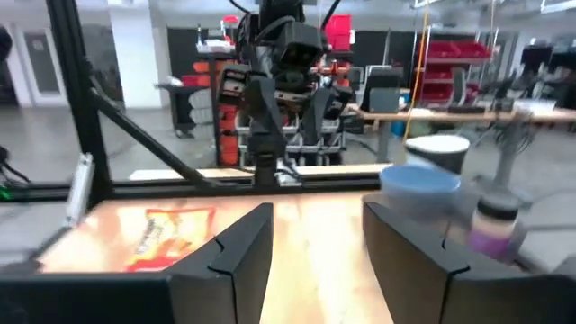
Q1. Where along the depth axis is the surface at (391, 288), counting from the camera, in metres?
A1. 0.083 metres

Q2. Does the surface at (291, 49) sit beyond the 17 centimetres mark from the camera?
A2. yes

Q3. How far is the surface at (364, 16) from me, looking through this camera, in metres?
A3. 4.633 metres

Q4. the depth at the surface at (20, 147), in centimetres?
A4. 362.0 centimetres

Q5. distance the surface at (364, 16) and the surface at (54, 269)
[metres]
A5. 5.142 metres

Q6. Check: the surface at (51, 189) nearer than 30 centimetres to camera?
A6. no

